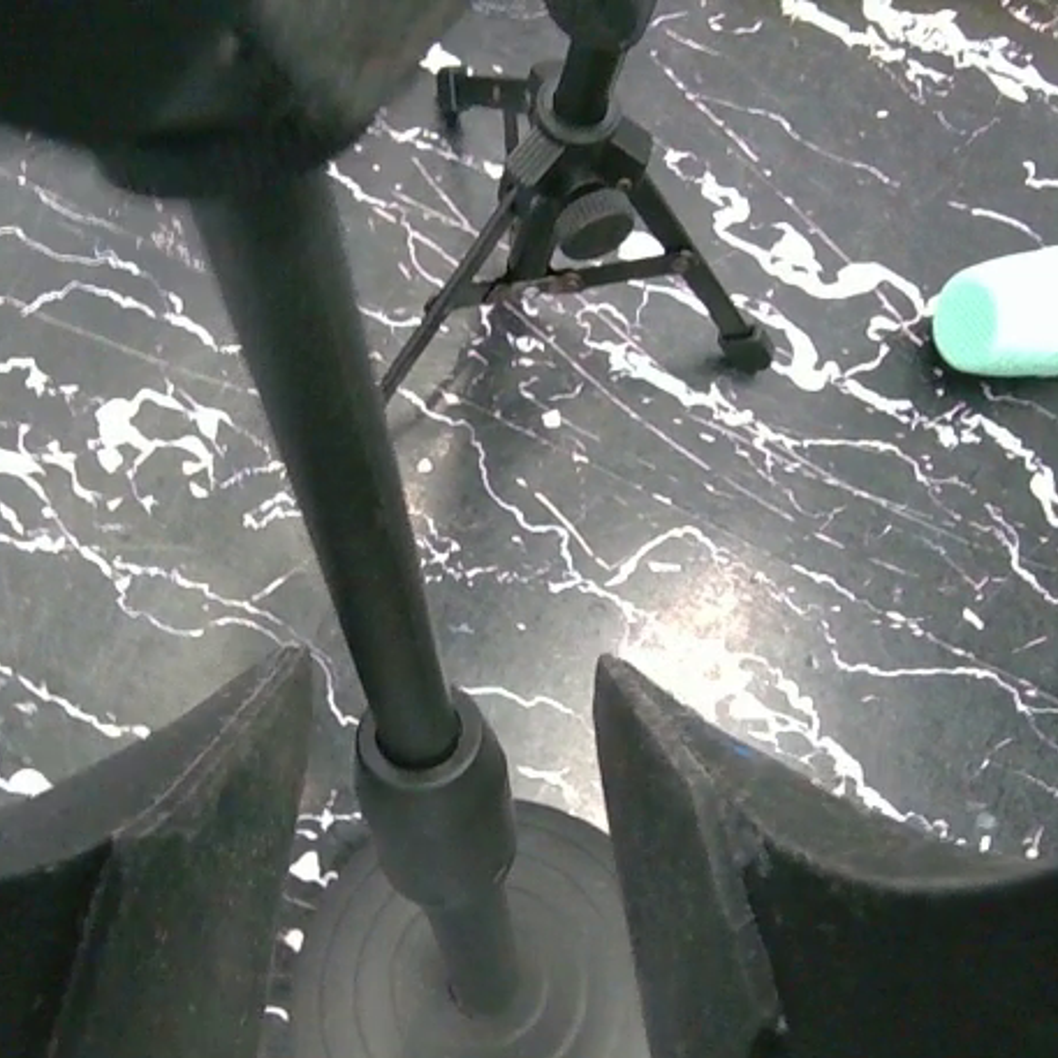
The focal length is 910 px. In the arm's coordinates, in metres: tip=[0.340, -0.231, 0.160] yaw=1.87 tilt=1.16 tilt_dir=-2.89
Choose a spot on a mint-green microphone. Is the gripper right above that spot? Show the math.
Mint-green microphone: at (1052, 311)
Where the gripper would land: (401, 749)
Error right in the image ≈ 0.219 m
Error up in the image ≈ 0.149 m
Image right, in the arm's axes = (cos(yaw), sin(yaw)) = (cos(1.87), sin(1.87)) = (-0.295, 0.956)
Image up, in the arm's axes = (-sin(yaw), cos(yaw)) = (-0.956, -0.295)
Move = error right × image right + error up × image up = 0.219 × (-0.295, 0.956) + 0.149 × (-0.956, -0.295) = (-0.207, 0.165) m
Goal = tip + move = (0.340, -0.231) + (-0.207, 0.165) = (0.133, -0.066) m
Distance to move = √((-0.207)² + 0.165²) = 0.265 m
Lined up (within 0.02 m)? 0.265 ≥ 0.02, so no
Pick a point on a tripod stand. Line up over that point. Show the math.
Tripod stand: at (579, 184)
Where the gripper would land: (401, 749)
Error right in the image ≈ 0.039 m
Error up in the image ≈ 0.142 m
Image right, in the arm's axes = (cos(yaw), sin(yaw)) = (cos(1.87), sin(1.87)) = (-0.295, 0.956)
Image up, in the arm's axes = (-sin(yaw), cos(yaw)) = (-0.956, -0.295)
Move = error right × image right + error up × image up = 0.039 × (-0.295, 0.956) + 0.142 × (-0.956, -0.295) = (-0.147, -0.005) m
Goal = tip + move = (0.340, -0.231) + (-0.147, -0.005) = (0.193, -0.236) m
Distance to move = √((-0.147)² + (-0.005)²) = 0.147 m
Lined up to begin with (within 0.02 m)? 0.147 ≥ 0.02, so no
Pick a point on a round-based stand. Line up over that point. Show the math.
Round-based stand: at (383, 1042)
Where the gripper would land: (401, 749)
Error right in the image ≈ -0.003 m
Error up in the image ≈ -0.085 m
Image right, in the arm's axes = (cos(yaw), sin(yaw)) = (cos(1.87), sin(1.87)) = (-0.295, 0.956)
Image up, in the arm's axes = (-sin(yaw), cos(yaw)) = (-0.956, -0.295)
Move = error right × image right + error up × image up = -0.003 × (-0.295, 0.956) + (-0.085) × (-0.956, -0.295) = (0.082, 0.022) m
Goal = tip + move = (0.340, -0.231) + (0.082, 0.022) = (0.422, -0.209) m
Distance to move = √(0.082² + 0.022²) = 0.085 m
Lined up to begin with (within 0.02 m)? 0.085 ≥ 0.02, so no
